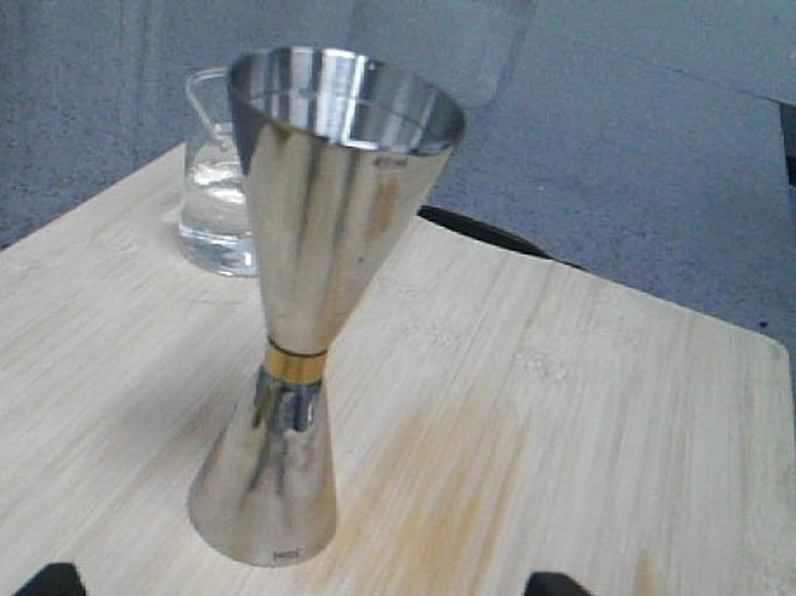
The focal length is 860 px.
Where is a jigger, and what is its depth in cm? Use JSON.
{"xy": [356, 173], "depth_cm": 15.1}
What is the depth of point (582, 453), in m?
0.28
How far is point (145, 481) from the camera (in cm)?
23.1
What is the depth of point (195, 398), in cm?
26.3
